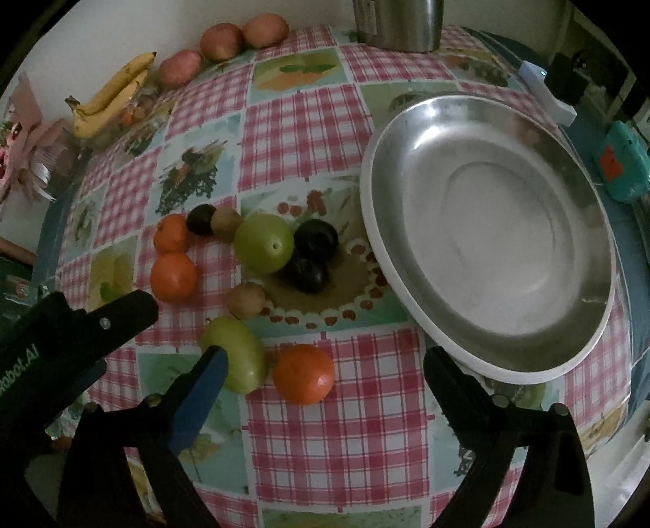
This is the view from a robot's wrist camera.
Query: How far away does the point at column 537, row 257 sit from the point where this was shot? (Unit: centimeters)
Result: About 14cm
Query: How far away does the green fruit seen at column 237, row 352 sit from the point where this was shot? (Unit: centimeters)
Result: About 13cm
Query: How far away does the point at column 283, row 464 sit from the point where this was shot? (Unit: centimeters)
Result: About 14cm
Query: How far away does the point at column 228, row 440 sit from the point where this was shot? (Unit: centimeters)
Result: About 15cm
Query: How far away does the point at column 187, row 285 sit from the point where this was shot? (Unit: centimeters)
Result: About 16cm
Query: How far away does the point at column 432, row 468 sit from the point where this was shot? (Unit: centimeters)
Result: About 12cm
